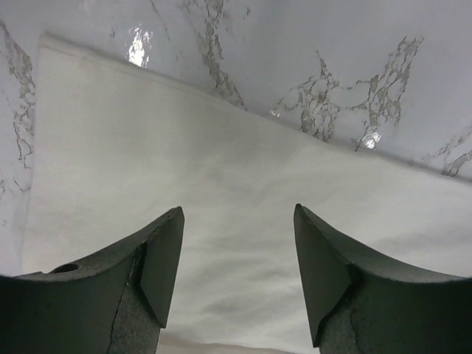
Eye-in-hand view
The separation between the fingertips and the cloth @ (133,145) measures 7.2 cm.
